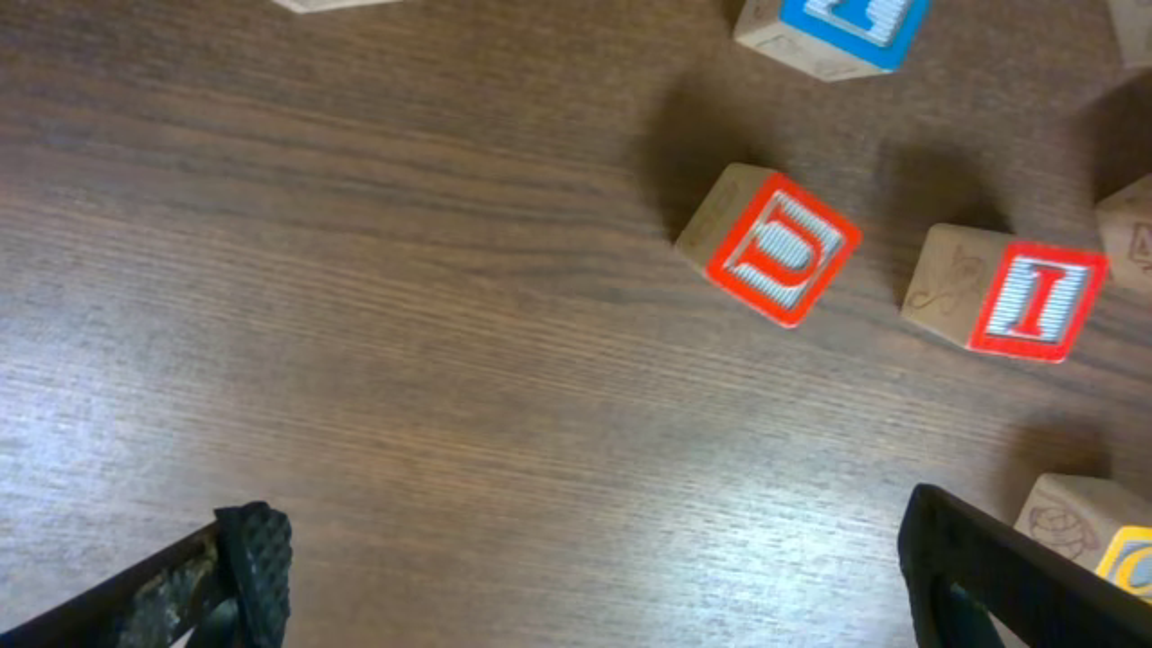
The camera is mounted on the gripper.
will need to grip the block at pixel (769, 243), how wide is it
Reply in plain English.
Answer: The true width of the block at pixel (769, 243) is 3.9 cm.
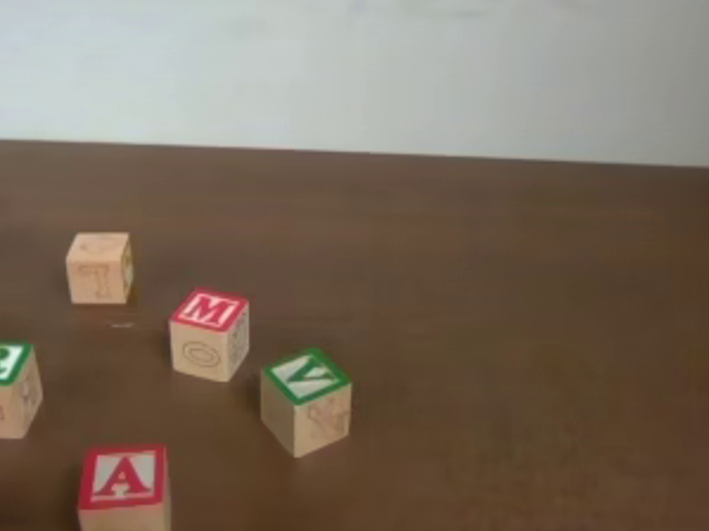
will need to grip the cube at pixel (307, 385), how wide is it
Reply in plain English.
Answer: The true width of the cube at pixel (307, 385) is 4.2 cm.
